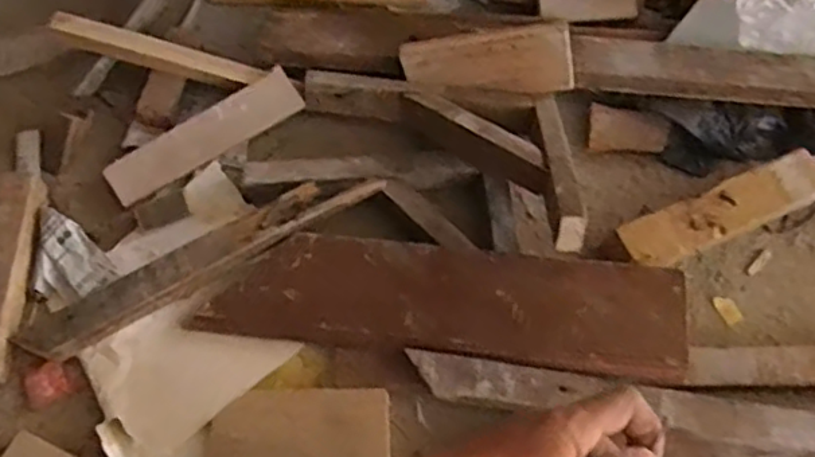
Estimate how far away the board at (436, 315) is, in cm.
59.2
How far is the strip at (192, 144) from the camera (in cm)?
65.7
